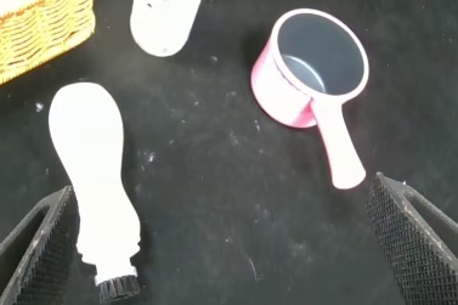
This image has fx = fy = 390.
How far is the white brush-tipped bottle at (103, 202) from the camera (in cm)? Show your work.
True span: about 14.5 cm
Opposite edges: (76, 84), (126, 296)
Apparent span = sqrt((126 - 76)^2 + (296 - 84)^2) = 218 px
Depth = focal length * true span / apparent span = 390 * 14.5 / 218 = 25.9 cm
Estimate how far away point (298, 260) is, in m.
0.305
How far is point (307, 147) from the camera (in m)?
0.346
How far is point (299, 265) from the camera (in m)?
0.304
